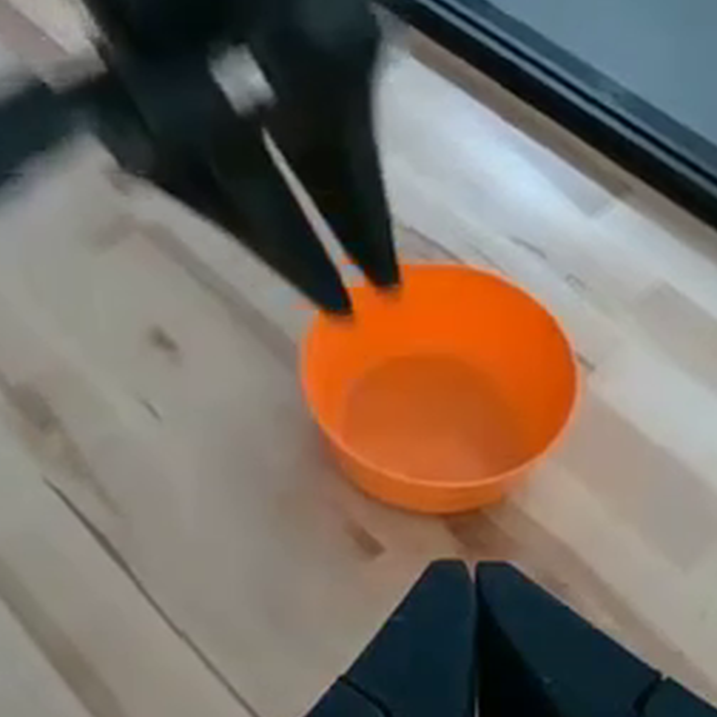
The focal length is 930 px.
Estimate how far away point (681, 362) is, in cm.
46.3
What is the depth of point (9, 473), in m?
0.403
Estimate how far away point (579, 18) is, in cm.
213.3
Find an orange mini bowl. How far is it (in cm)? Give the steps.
Location: (439, 371)
Opposite edges: (332, 442), (558, 328)
Apparent span = √((558 - 332)² + (442 - 328)²) = 253 px
Actual span ≈ 11.4 cm
Depth = focal length · actual span / apparent span = 930 · 11.4 / 253 = 41.9 cm
